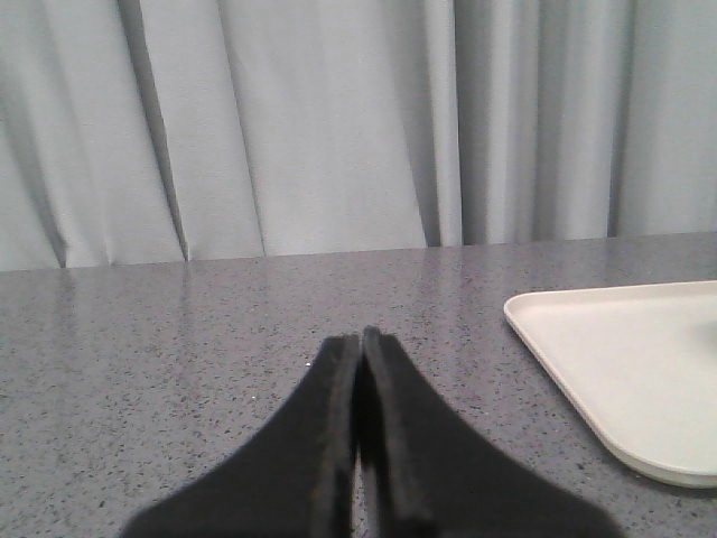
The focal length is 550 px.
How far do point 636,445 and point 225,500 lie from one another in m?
0.269

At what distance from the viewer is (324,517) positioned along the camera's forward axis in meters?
0.059

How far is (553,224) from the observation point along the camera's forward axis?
0.670m

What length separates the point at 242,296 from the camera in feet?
1.674

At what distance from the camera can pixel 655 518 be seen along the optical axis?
22.8 centimetres

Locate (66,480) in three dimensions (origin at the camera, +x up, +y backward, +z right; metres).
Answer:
(-0.116, -0.272, -0.144)

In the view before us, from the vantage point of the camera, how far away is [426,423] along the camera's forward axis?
0.261 ft

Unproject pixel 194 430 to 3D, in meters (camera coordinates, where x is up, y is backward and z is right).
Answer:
(-0.104, -0.307, -0.092)

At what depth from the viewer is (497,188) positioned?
2.110ft

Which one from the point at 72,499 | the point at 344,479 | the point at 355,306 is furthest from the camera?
the point at 355,306

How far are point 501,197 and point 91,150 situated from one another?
1.499 feet

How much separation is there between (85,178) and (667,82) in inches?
25.81

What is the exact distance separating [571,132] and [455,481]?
63.3 cm

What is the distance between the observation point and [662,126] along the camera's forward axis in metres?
0.637

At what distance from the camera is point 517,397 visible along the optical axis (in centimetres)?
32.1

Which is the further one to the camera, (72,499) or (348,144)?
(348,144)

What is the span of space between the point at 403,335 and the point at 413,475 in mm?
351

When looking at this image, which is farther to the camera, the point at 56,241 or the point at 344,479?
the point at 56,241

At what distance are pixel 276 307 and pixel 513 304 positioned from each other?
7.88 inches

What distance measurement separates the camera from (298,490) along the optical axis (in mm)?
62

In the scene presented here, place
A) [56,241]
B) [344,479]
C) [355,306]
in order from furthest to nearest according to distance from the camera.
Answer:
[56,241] > [355,306] > [344,479]

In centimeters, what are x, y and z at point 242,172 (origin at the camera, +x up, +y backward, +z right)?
(7.9, -60.7, -12.9)

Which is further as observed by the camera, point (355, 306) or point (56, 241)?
point (56, 241)
